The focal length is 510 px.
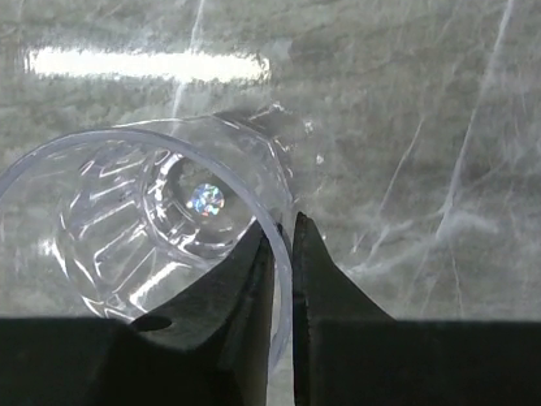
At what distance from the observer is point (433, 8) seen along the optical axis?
0.180 m

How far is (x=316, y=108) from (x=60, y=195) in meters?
0.124

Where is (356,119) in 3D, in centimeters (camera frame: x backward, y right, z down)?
(-19.8, 3.4, -3.3)

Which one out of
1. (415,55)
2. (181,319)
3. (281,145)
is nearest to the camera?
(181,319)

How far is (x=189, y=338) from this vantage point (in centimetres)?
6.6

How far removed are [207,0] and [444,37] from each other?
3.64 inches

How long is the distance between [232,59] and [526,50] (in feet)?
0.366

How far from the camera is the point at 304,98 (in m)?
0.200

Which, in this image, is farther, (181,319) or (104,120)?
(104,120)

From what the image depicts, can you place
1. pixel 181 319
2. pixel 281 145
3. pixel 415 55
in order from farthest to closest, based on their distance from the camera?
pixel 281 145
pixel 415 55
pixel 181 319

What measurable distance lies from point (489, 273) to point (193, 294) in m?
0.152

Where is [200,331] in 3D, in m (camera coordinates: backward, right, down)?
(-0.071, -0.009, 0.017)

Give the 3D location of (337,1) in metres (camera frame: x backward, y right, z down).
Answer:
(-0.187, 0.025, -0.076)

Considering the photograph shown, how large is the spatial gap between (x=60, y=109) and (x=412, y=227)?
15.8 cm

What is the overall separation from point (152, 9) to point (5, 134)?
0.091 meters

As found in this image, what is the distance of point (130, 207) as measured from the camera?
23.1cm

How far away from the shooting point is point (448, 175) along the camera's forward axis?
196 millimetres

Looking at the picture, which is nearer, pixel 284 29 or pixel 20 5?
pixel 284 29

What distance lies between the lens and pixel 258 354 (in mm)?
93

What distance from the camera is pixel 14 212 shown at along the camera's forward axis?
0.247 meters

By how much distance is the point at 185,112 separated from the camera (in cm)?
21.2

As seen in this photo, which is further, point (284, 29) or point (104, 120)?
point (104, 120)

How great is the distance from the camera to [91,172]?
23.1cm
